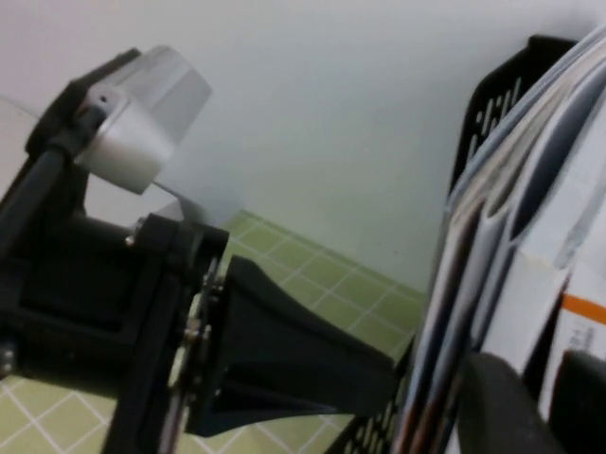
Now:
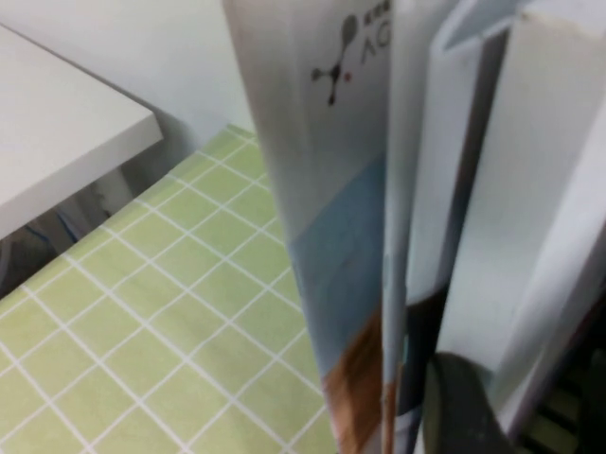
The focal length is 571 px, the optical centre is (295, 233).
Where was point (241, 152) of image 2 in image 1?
[255, 229]
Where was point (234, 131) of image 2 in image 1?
[245, 215]
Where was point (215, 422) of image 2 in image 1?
[237, 436]
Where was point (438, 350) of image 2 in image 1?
on the gripper
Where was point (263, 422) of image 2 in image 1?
[275, 436]
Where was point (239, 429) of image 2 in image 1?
[255, 442]
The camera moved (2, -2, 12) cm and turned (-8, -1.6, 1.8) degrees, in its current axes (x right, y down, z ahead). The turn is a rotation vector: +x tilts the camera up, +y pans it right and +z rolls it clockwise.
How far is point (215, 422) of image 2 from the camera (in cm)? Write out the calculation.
In image 1: (237, 436)
Lens distortion: small
Corrected for the turn = (237, 436) rotated by (8, 1.6, -1.8) degrees = (260, 351)
Parallax in y = 351 - 422 = -71 px
Pixels from centre = 351 - 233 = 118 px
Depth = (focal length * move down - pixels from centre * move ahead) / parallax = (571 * (-2) - 118 * 12) / (-71) = (-1142 - 1416) / (-71) = -2558 / (-71) = 36.0 cm
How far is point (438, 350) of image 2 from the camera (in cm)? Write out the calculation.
In image 1: it moves with the camera, so can't triangulate
Depth ≈ 11.6 cm
